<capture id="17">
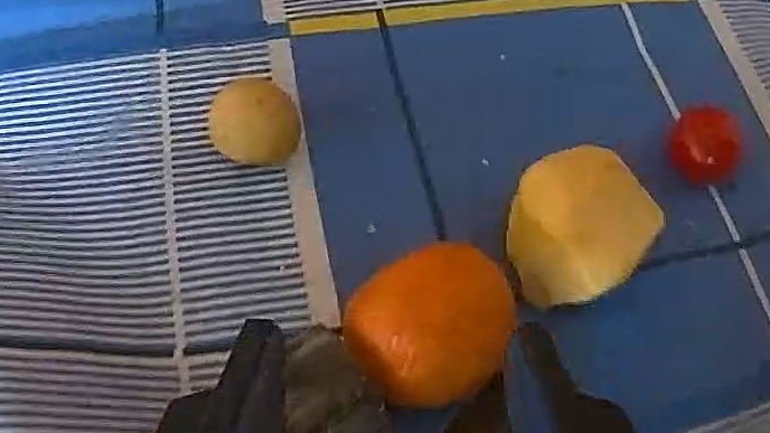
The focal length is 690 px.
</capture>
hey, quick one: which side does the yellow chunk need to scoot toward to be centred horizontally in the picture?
left
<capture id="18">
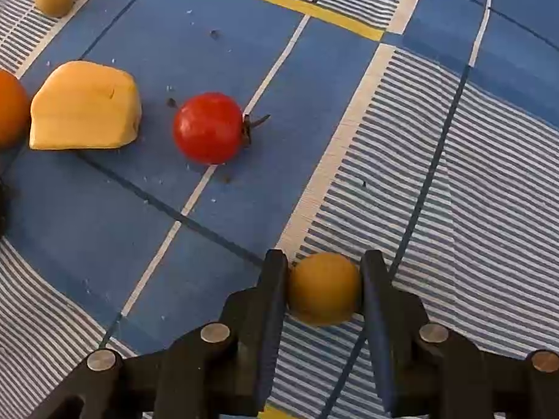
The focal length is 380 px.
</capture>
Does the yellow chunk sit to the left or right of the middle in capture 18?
left
